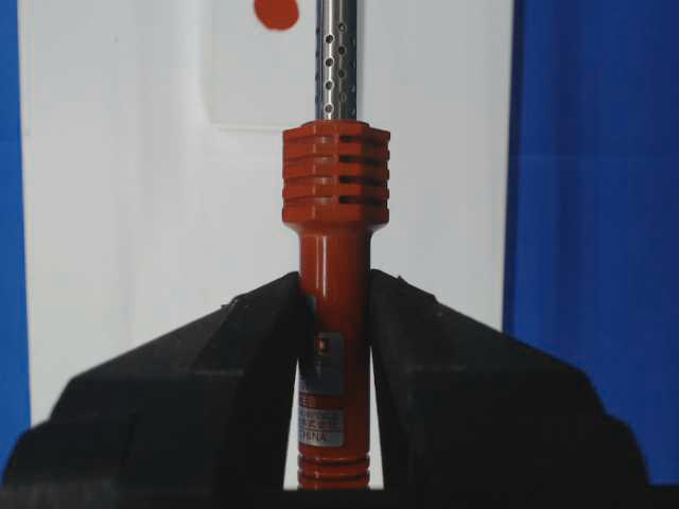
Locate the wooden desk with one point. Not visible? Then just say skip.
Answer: skip
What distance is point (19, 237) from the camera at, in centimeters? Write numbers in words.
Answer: Thirty-one centimetres
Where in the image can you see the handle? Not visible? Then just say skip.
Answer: (334, 266)
